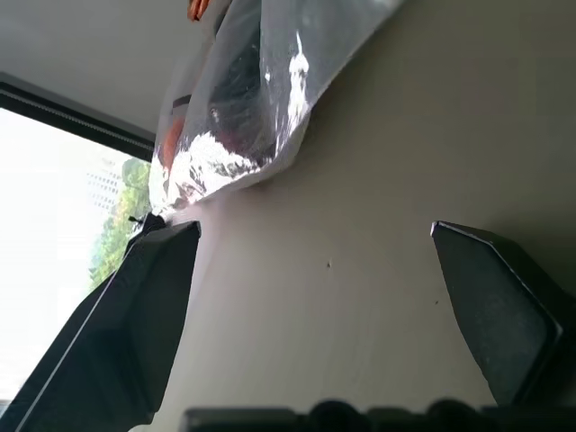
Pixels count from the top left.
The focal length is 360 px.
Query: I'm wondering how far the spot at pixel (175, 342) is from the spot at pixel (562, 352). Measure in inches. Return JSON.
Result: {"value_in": 3.0}
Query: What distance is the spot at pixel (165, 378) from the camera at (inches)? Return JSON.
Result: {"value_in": 3.0}
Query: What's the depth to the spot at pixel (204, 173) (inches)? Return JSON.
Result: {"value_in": 9.3}
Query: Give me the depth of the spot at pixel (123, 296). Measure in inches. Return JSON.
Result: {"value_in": 2.5}
